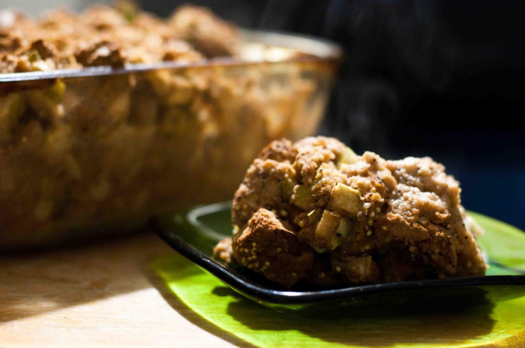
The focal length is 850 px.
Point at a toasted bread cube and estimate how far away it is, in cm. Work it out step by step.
Position in the image: (330, 231)
Opposite edges: (317, 251), (341, 216)
Apparent size = √((341 - 317)² + (251 - 216)²) = 42 px
True size ≈ 1.6 cm
Distance from the camera = focal length × true size / apparent size = 850 × 1.6 / 42 = 32.4 cm
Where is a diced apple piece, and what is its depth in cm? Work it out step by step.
Position in the image: (345, 199)
Opposite edges: (332, 192), (361, 208)
Apparent size = √((361 - 332)² + (208 - 192)²) = 33 px
True size ≈ 1.3 cm
Distance from the camera = focal length × true size / apparent size = 850 × 1.3 / 33 = 33.5 cm
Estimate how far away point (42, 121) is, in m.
0.37
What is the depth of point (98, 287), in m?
0.35
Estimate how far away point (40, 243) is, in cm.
39.3
